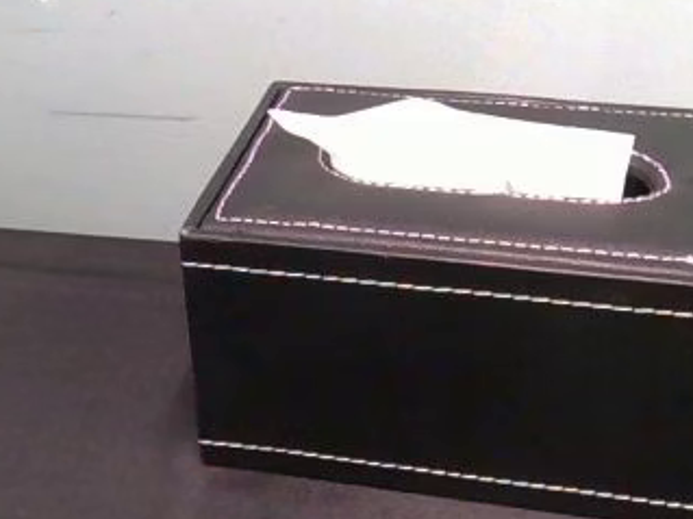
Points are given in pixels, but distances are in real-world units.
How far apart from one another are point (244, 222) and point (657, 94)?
0.454 meters

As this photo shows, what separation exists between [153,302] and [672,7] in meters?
0.407

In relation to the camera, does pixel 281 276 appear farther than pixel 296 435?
No

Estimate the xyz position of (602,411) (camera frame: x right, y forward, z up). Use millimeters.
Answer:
(78, 261, -47)

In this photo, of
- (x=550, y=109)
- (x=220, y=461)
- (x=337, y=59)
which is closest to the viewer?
(x=220, y=461)

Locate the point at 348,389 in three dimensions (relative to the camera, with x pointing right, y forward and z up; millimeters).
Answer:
(0, 272, -42)

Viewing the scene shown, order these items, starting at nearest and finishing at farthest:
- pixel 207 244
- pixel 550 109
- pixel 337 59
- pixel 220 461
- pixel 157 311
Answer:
pixel 207 244
pixel 220 461
pixel 550 109
pixel 157 311
pixel 337 59

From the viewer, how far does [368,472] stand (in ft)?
0.952

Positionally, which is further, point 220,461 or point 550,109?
point 550,109

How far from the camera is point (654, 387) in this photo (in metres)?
0.253

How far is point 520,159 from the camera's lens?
278 mm

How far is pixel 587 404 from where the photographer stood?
0.854ft

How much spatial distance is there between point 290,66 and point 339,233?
419 mm

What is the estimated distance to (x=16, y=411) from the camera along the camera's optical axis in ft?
1.054

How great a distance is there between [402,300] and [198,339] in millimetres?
68

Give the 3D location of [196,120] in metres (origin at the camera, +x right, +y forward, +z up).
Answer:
(-0.118, 0.681, 0.107)

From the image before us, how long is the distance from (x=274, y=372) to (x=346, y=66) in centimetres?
40.9

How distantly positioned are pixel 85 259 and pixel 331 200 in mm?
192

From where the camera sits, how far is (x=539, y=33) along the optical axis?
613 mm

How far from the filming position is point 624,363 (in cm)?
25.1

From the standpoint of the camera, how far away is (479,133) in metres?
0.283

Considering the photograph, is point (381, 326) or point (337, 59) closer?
point (381, 326)

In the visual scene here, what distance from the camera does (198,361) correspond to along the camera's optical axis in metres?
0.275
